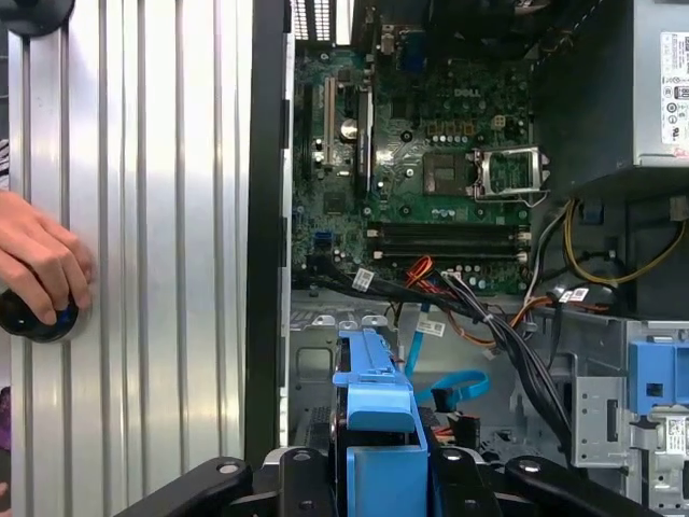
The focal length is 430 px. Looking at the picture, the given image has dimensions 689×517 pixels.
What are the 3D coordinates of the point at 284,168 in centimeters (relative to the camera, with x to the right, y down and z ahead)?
(-3.6, -6.0, 27.3)

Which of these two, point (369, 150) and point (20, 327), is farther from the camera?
point (20, 327)

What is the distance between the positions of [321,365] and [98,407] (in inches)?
9.15

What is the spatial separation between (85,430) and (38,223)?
21.3 centimetres

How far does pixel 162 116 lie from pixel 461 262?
0.338m

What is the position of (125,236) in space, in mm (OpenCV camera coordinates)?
(-222, -28, 436)

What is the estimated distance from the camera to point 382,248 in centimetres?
41.0

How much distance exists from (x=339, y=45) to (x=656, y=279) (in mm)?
379

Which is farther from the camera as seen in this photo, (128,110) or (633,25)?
(128,110)

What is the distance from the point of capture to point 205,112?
44.0cm

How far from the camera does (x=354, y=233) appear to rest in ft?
1.388

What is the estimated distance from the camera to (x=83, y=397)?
0.433m

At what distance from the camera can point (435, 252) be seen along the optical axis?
0.414m

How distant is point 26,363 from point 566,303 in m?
0.524

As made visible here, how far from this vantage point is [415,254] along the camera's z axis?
410 millimetres

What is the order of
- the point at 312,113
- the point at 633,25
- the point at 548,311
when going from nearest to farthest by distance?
the point at 633,25 → the point at 548,311 → the point at 312,113

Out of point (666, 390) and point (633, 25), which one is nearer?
point (666, 390)

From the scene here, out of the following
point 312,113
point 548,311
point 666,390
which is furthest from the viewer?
point 312,113

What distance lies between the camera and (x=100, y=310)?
435mm

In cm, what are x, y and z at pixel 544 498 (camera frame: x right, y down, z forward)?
(4.8, 5.5, 9.9)

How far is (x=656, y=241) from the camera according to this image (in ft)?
1.310

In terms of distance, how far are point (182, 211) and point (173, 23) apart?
197 millimetres

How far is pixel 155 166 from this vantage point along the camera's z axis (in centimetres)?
43.8
